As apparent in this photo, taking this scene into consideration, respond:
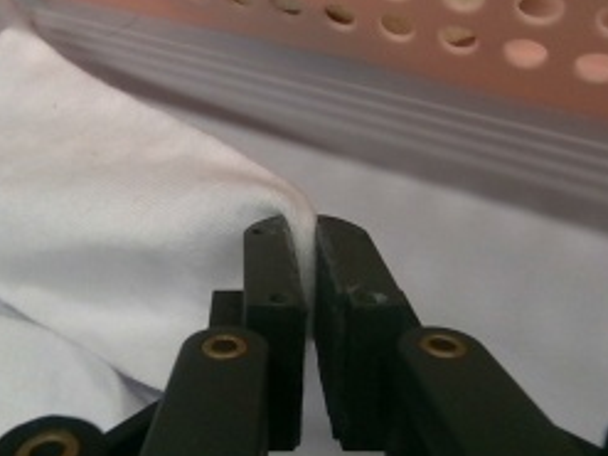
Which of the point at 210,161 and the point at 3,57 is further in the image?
the point at 3,57

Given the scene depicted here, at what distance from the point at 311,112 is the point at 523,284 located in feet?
0.244

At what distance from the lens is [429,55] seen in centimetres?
14.2

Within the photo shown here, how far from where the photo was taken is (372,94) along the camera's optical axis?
0.157 m

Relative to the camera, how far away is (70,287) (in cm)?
14.1

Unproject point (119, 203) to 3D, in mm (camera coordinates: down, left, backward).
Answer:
(-6, 46, -128)

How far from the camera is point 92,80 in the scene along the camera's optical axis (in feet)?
0.548

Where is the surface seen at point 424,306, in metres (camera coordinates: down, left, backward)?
(0.020, -0.030, -0.137)

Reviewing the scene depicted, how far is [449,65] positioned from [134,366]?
0.111m

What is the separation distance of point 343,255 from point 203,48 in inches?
4.37

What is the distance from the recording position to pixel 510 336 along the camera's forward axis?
0.429 feet

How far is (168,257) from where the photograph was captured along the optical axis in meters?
0.123

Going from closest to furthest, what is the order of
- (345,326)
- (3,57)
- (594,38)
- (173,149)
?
(345,326), (594,38), (173,149), (3,57)

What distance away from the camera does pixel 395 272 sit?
141mm

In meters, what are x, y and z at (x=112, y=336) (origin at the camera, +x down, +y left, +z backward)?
(0.028, 0.050, -0.135)

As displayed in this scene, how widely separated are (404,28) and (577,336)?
0.084 metres

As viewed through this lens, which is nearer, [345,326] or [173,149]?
[345,326]

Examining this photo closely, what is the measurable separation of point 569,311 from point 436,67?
0.069 metres

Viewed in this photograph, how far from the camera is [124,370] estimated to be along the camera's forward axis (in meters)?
0.131

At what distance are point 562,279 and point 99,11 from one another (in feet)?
0.566

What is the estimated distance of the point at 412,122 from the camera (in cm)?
15.2

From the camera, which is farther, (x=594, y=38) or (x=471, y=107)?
(x=471, y=107)

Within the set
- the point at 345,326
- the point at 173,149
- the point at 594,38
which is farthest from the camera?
the point at 173,149
